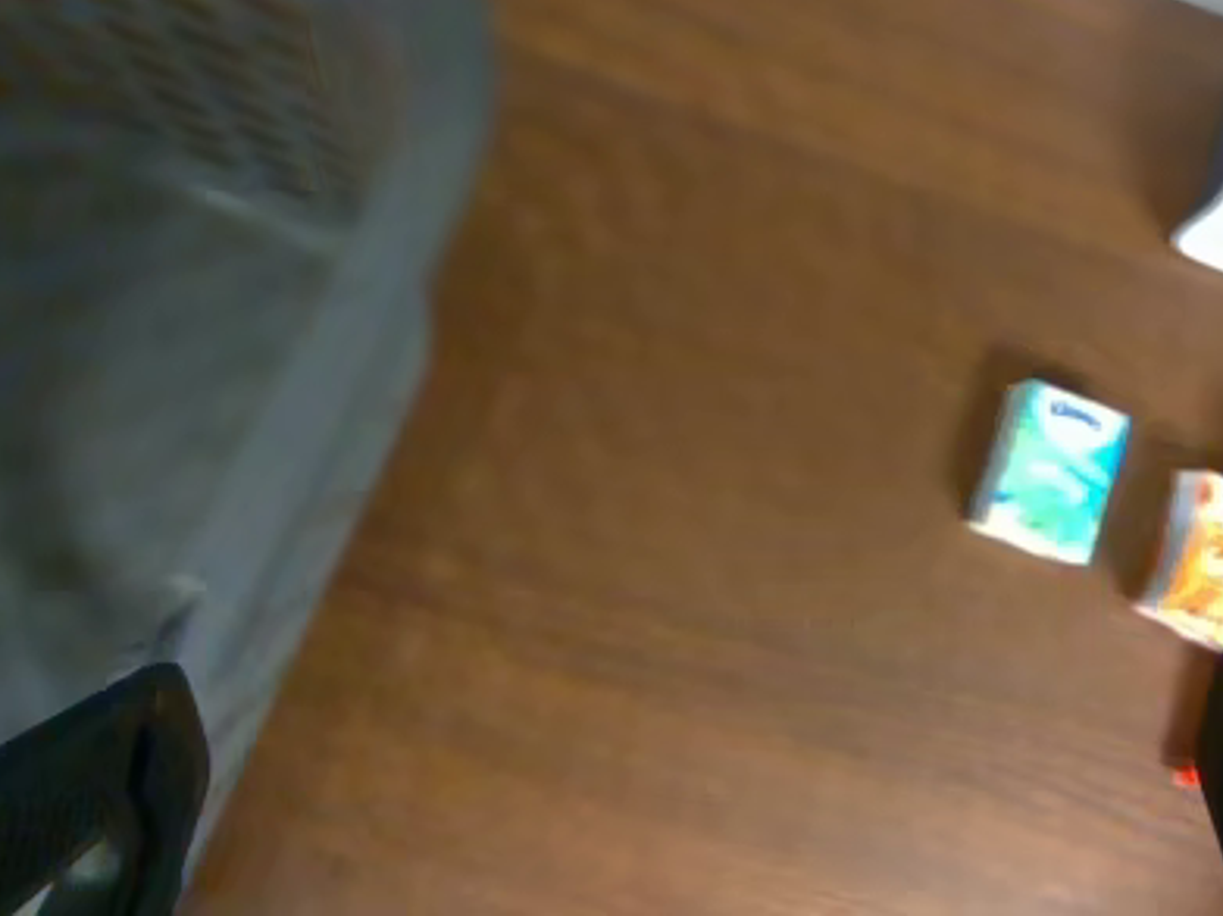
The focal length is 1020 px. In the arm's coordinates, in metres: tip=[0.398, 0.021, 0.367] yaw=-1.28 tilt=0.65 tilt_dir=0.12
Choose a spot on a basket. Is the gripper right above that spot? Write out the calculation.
Basket: at (98, 89)
Where the gripper would land: (603, 578)
Gap right in the picture: about -0.214 m
Gap up in the picture: about 0.198 m
Picture right, in the arm's axes = (cos(yaw), sin(yaw)) = (cos(-1.28), sin(-1.28)) = (0.287, -0.958)
Picture up, in the arm's axes = (-sin(yaw), cos(yaw)) = (0.958, 0.287)
Move = gap right * picture right + gap up * picture up = -0.214 * (0.287, -0.958) + 0.198 * (0.958, 0.287) = (0.128, 0.262) m
Target = tip + move = (0.398, 0.021) + (0.128, 0.262) = (0.526, 0.283) m
Length of the move = sqrt(0.128^2 + 0.262^2) = 0.292 m
Lined up (within 0.02 m)? 0.292 >= 0.02, so no
